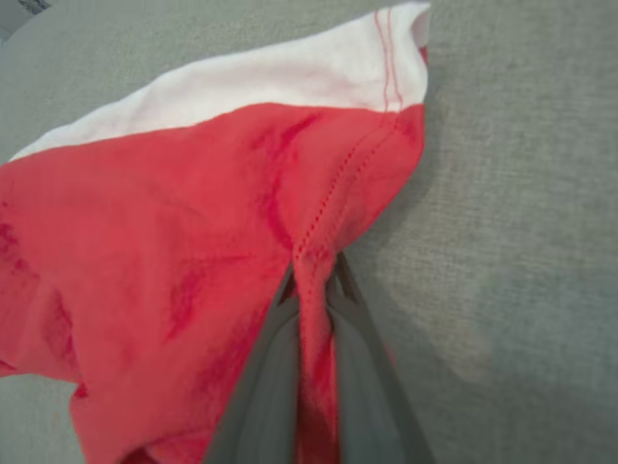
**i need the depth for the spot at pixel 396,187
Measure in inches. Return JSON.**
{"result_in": 4.0}

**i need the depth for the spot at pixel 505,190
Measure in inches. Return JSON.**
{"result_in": 3.7}

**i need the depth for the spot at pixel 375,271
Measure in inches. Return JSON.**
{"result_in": 4.2}

